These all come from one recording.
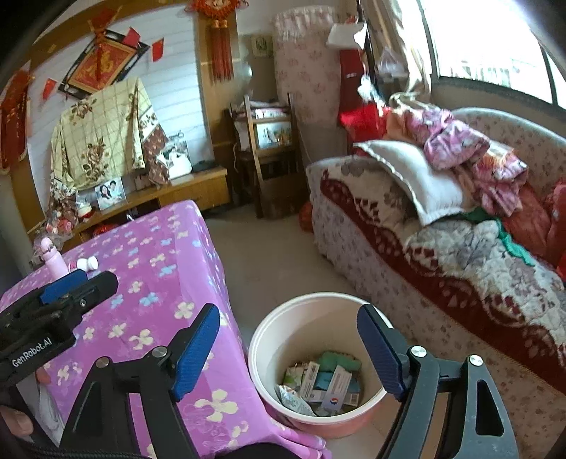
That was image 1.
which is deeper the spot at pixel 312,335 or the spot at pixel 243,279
The spot at pixel 243,279
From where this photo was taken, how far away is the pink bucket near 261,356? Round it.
0.39 meters
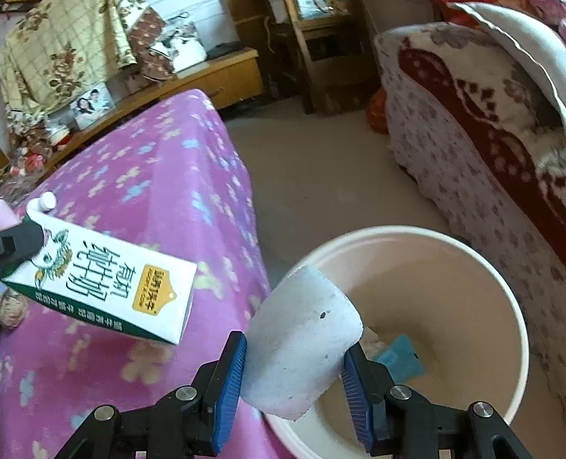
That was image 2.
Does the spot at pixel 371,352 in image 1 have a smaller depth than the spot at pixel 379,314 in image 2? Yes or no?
Yes
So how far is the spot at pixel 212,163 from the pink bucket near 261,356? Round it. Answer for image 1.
1.66 meters
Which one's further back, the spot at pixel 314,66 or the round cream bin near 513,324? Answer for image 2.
The spot at pixel 314,66
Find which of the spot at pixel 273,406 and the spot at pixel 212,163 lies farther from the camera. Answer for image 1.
The spot at pixel 212,163
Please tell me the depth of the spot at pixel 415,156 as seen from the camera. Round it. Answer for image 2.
0.76 meters
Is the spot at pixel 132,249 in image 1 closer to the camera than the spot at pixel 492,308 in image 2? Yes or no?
No
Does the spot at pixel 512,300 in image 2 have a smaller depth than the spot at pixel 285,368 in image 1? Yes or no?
Yes
